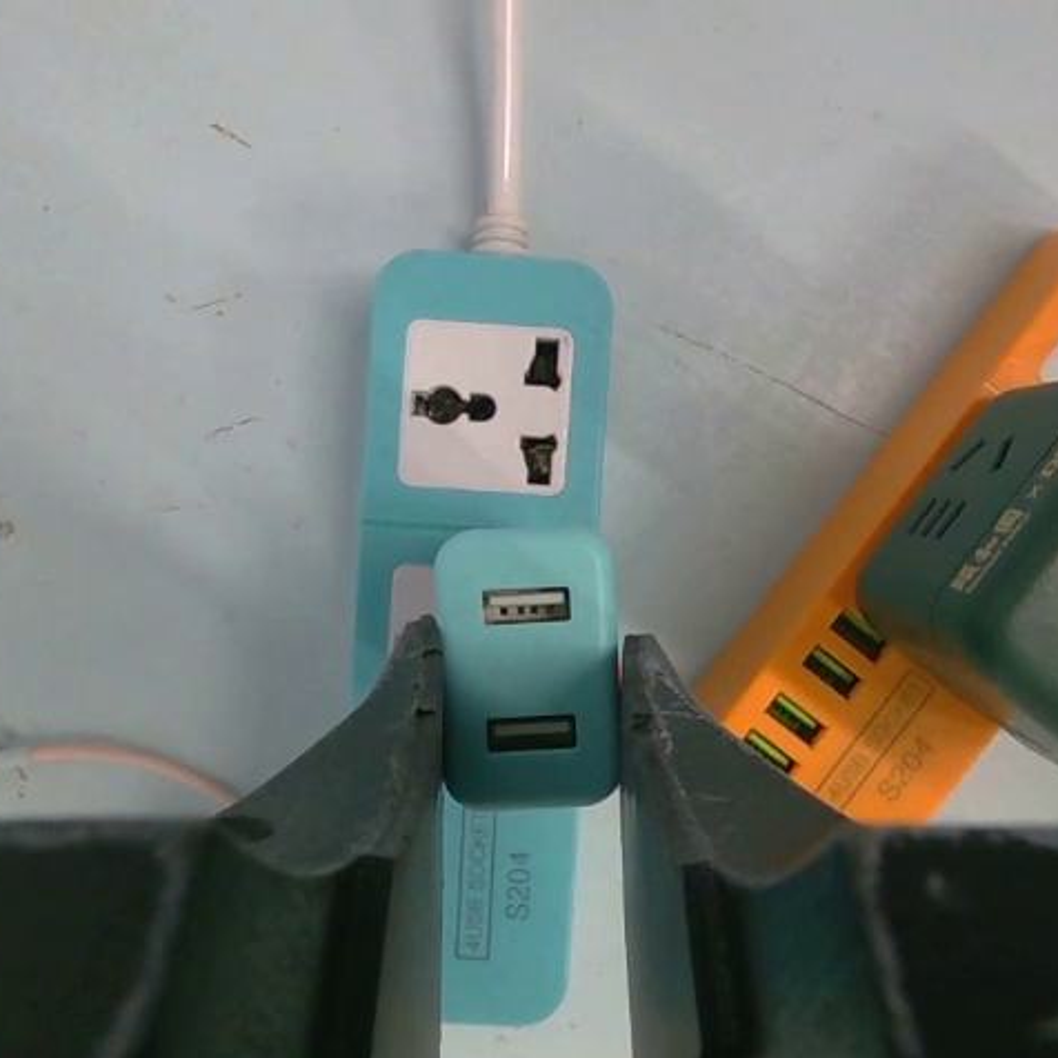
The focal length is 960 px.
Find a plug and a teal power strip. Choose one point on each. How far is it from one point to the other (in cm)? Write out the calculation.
Plug: pixel (523, 579), depth: about 13.7 cm
Teal power strip: pixel (492, 323), depth: about 19.2 cm
Offset in the image plane: about 4.9 cm
Depth offset = 19.2 - 13.7 = 5.5 cm
Distance = sqrt(offset in the image plane^2 + depth offset^2) = sqrt(4.9^2 + 5.5^2) = 7.4 cm
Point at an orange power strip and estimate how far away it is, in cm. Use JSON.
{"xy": [839, 710], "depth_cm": 19.6}
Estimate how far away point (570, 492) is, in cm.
19.4
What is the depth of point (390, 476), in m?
0.192
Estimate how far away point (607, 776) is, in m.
0.089
